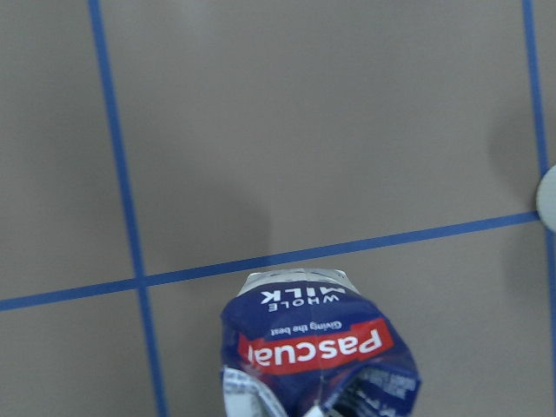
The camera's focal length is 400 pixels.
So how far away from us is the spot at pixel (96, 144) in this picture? 364 millimetres.
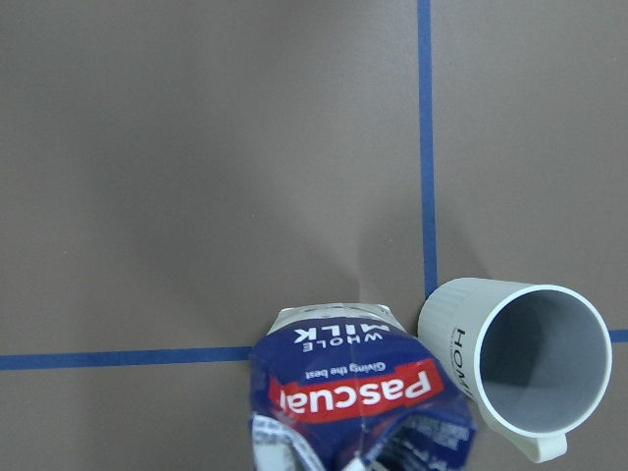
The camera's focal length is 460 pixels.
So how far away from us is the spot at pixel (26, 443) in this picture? 305 millimetres.
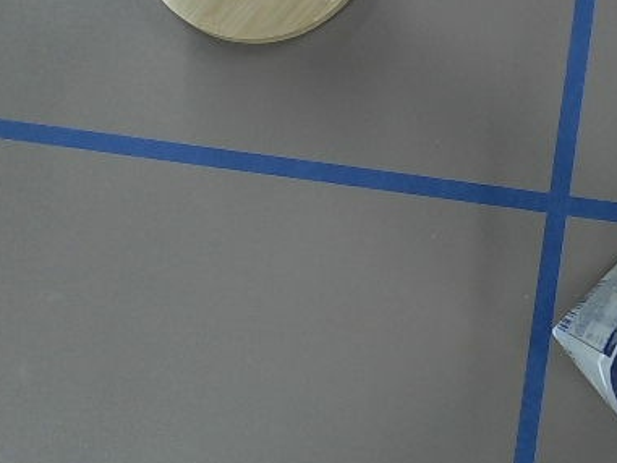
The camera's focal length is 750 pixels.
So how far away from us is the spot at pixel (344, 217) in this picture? 384 millimetres.
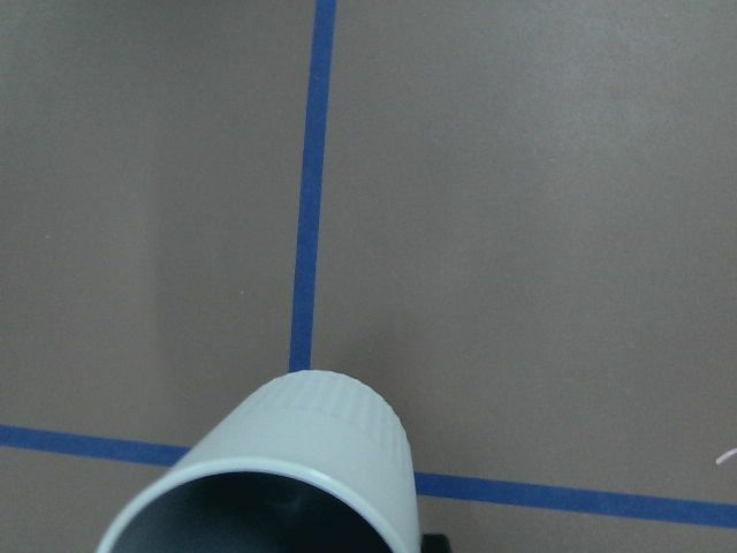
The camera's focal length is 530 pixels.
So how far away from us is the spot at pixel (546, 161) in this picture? 241 millimetres.
